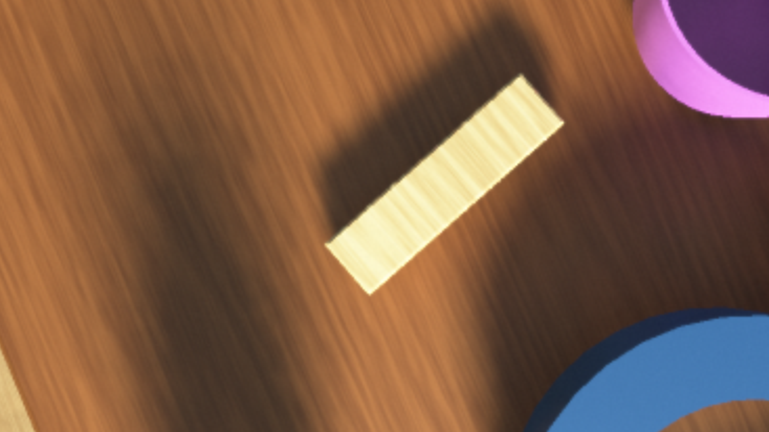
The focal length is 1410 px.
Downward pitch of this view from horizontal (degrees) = 87
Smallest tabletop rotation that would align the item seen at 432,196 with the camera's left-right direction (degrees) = 41
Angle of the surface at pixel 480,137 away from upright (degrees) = 90
